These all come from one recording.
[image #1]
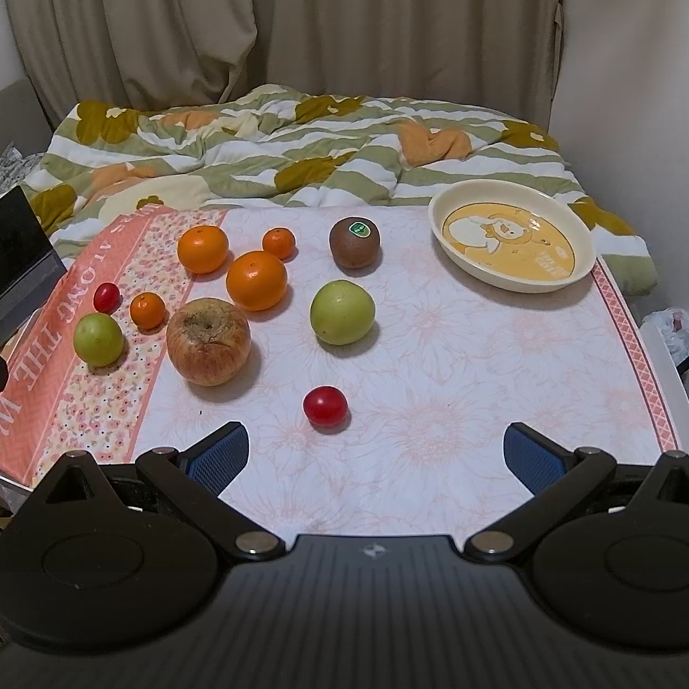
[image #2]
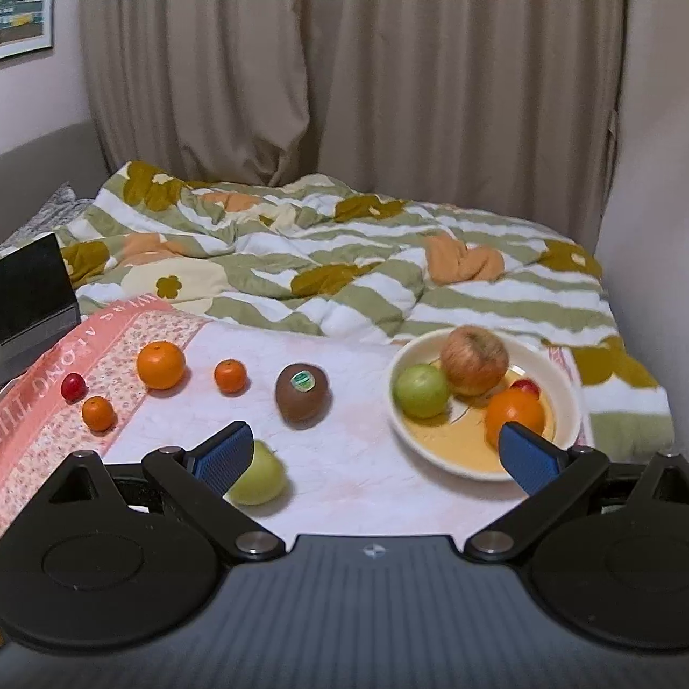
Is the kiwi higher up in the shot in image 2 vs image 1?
no
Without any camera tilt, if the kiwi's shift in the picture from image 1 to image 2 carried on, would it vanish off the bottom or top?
bottom
